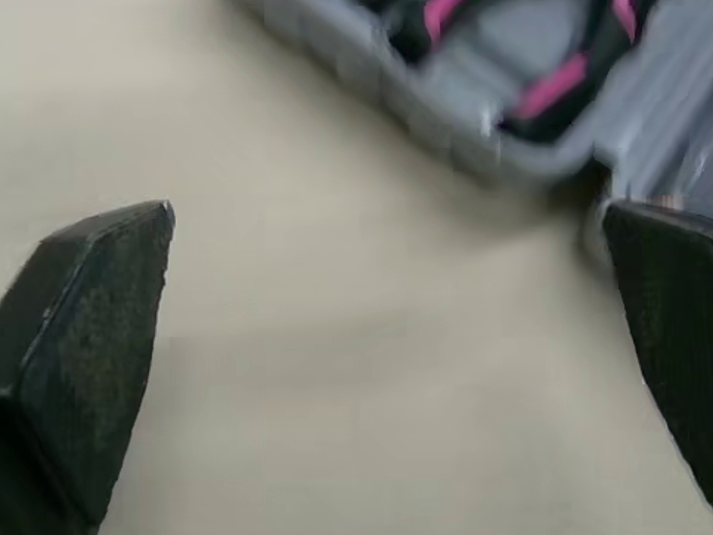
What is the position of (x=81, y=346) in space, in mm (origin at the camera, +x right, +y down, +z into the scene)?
(-30, 9, 64)

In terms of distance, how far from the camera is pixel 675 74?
0.531 feet

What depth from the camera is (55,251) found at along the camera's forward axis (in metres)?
0.068

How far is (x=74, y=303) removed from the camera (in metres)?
0.063

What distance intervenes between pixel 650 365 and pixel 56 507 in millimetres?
79

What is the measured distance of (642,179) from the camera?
14.8 centimetres

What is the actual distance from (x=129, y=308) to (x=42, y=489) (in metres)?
0.025

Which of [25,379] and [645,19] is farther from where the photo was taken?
[645,19]

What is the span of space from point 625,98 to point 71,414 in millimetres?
152

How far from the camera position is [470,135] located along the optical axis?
146mm

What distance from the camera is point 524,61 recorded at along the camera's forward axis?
0.169 metres

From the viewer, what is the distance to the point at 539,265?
155 millimetres

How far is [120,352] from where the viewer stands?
0.074 m

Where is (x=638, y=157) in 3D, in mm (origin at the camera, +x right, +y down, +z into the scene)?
(73, -29, 149)

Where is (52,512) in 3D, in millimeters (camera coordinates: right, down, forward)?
(-33, 27, 63)

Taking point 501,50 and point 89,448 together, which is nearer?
point 89,448

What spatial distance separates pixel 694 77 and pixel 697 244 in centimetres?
11.8

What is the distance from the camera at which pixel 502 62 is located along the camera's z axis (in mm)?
168

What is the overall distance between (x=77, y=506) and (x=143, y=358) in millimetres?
23

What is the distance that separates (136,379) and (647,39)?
0.163m

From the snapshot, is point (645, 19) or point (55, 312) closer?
point (55, 312)
